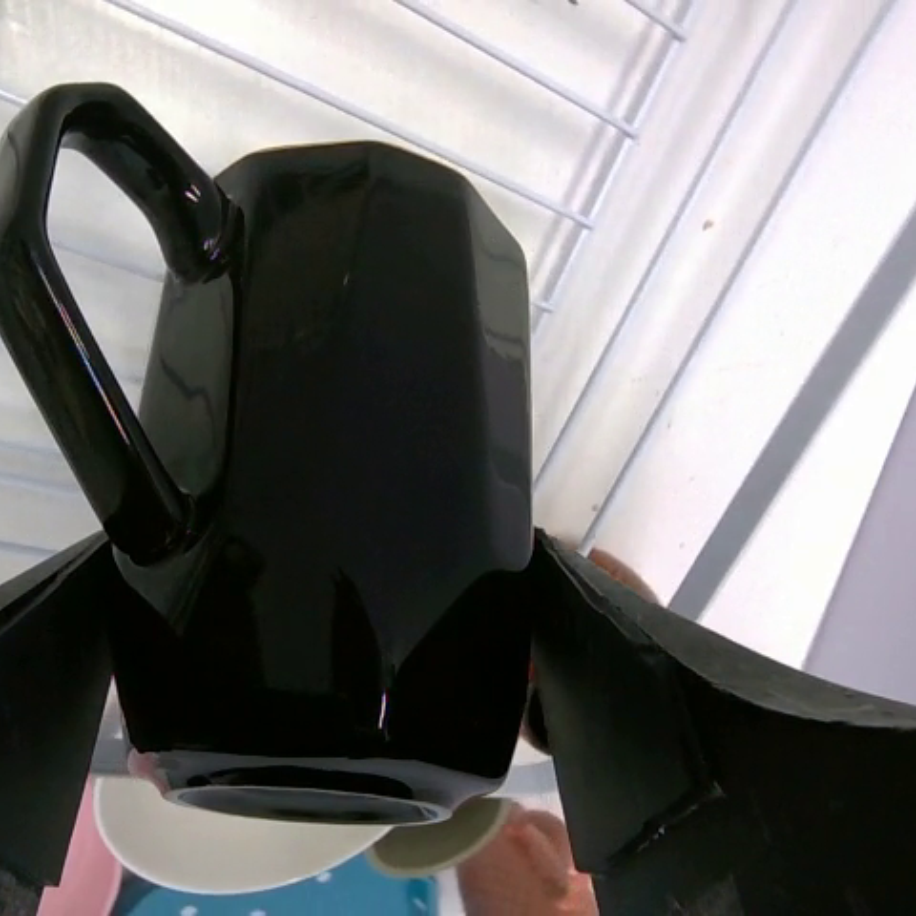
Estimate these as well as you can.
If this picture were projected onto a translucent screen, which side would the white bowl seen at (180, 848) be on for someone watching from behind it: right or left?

right

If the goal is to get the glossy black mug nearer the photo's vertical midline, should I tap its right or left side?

left

